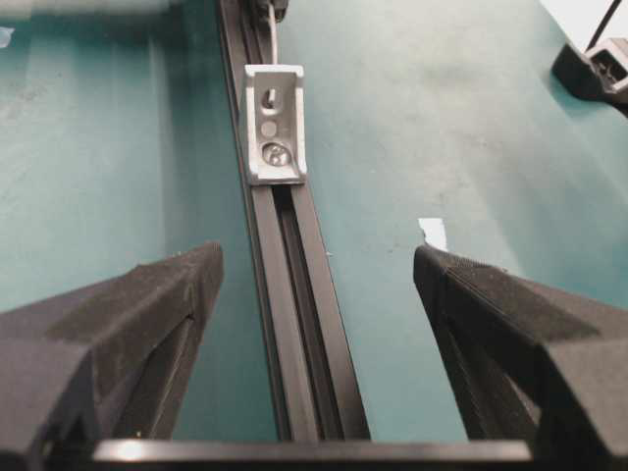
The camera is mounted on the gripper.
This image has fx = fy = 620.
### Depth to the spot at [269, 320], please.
The range from the camera to the spot at [269, 320] is 17.1 cm.

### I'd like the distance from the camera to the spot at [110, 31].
From where the picture was taken, the spot at [110, 31] is about 30.4 cm away.

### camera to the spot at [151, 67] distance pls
Relative to the camera, the spot at [151, 67] sits at a depth of 29.1 cm.

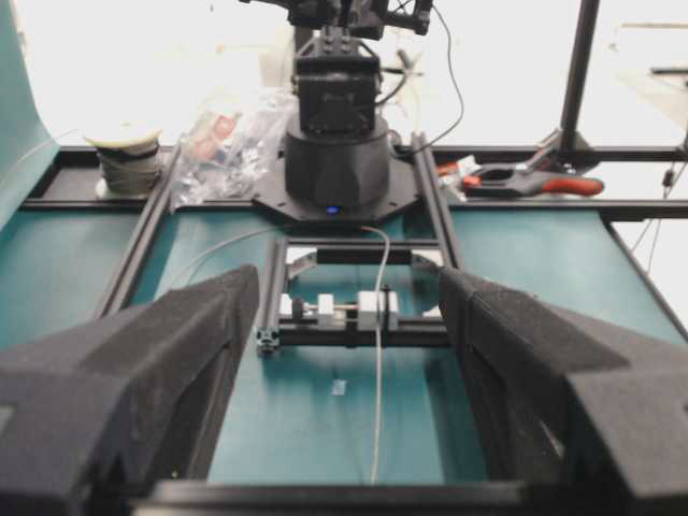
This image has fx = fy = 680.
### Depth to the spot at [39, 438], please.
The range from the camera to the spot at [39, 438] is 9.0 cm.

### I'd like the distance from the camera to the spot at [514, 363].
From where the picture was taken, the spot at [514, 363] is about 11.1 cm away.

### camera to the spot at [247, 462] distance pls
Relative to the camera, the spot at [247, 462] sits at a depth of 48.0 cm.

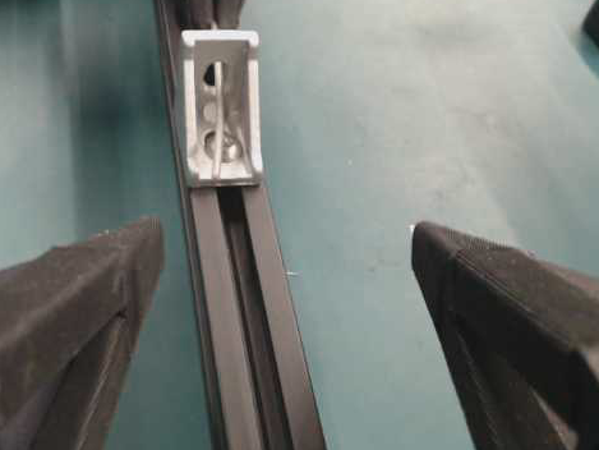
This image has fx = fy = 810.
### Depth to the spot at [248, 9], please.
The range from the camera to the spot at [248, 9] is 31.6 cm.

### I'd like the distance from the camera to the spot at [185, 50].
From where the picture was taken, the spot at [185, 50] is about 19.2 cm away.

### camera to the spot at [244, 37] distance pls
Relative to the camera, the spot at [244, 37] sits at a depth of 19.6 cm.

